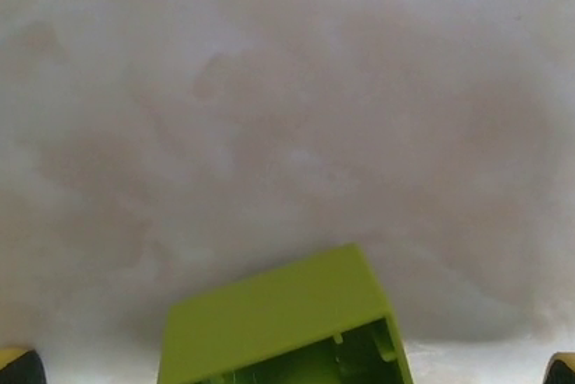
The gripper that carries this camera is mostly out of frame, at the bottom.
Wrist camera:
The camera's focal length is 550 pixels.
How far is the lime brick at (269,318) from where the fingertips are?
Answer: 0.024m
